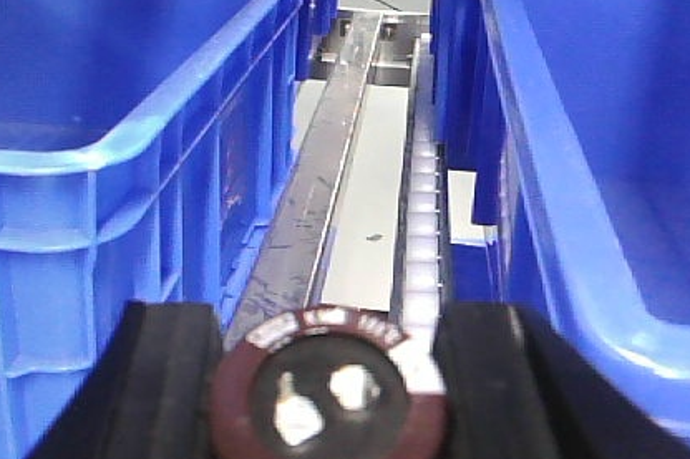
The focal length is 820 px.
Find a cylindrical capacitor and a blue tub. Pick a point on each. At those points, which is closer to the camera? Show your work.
Cylindrical capacitor: pixel (329, 410), depth ≈ 9.0 cm
Blue tub: pixel (679, 100), depth ≈ 58.1 cm
Depths: 9.0 < 58.1
Closer: cylindrical capacitor
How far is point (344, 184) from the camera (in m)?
0.579
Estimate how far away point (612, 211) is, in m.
0.567
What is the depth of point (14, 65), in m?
0.657
